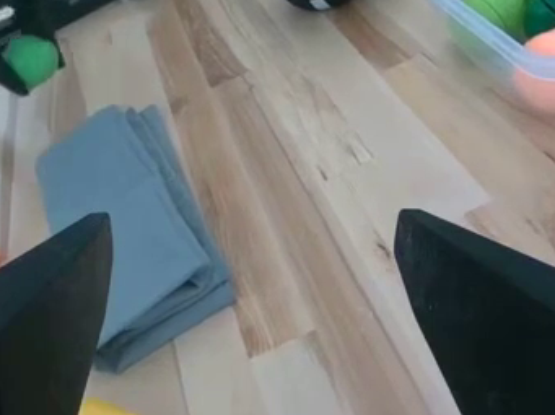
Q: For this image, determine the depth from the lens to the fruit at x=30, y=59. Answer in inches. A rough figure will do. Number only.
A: 19
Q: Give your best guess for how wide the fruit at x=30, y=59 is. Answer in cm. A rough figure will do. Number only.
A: 4
